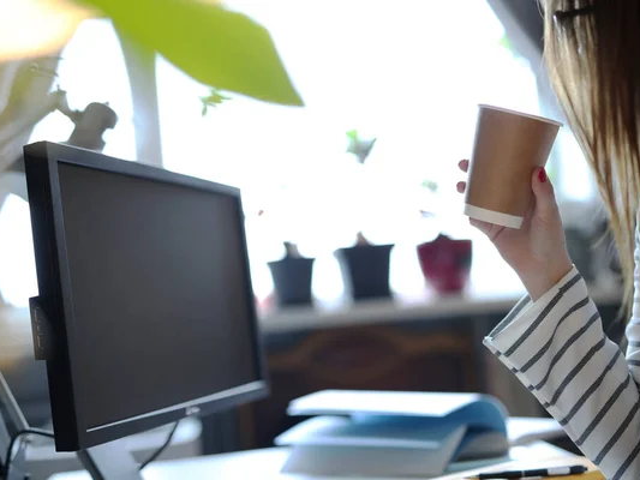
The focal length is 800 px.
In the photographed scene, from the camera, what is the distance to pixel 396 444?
1.09m

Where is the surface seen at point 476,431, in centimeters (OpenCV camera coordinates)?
(23, 28, 117)

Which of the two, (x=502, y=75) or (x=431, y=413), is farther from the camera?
(x=502, y=75)

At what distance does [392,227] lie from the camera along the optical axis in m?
2.16

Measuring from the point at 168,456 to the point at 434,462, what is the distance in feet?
2.16

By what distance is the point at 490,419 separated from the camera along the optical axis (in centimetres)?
116

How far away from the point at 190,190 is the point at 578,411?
1.73 feet

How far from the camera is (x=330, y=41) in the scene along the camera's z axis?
2137 millimetres

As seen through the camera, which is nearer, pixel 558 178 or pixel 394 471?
pixel 394 471

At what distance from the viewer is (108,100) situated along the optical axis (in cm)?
89

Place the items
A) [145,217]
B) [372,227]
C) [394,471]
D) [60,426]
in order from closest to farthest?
[60,426]
[145,217]
[394,471]
[372,227]

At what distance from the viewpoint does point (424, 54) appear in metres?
2.20

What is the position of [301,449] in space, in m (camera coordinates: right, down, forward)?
(-0.03, 0.31, 1.17)

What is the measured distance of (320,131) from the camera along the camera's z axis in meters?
2.11

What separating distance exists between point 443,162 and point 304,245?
45 centimetres

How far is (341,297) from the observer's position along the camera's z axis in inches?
85.5

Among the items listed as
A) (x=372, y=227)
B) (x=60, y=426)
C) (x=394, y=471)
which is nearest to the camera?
(x=60, y=426)

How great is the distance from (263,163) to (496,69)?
28.1 inches

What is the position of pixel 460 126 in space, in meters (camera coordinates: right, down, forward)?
(0.39, -0.31, 2.20)

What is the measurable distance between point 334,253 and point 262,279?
0.21 m

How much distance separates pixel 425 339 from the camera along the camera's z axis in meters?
1.98

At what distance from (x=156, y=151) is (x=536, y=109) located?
1.10 meters
